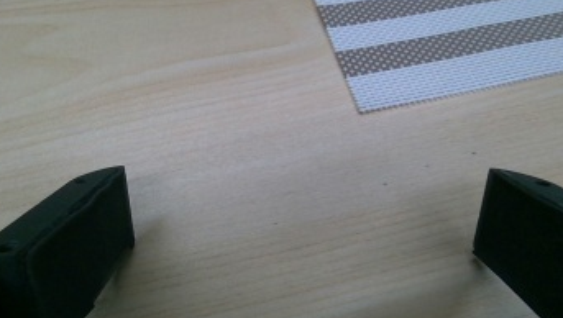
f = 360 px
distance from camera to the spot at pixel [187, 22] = 13.3 centimetres
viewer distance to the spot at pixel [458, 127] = 11.6 centimetres
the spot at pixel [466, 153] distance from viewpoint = 11.2 centimetres
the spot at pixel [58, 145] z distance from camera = 10.9 centimetres
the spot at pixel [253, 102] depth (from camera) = 11.8 centimetres
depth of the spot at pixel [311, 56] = 12.7 centimetres
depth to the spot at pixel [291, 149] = 11.1 centimetres
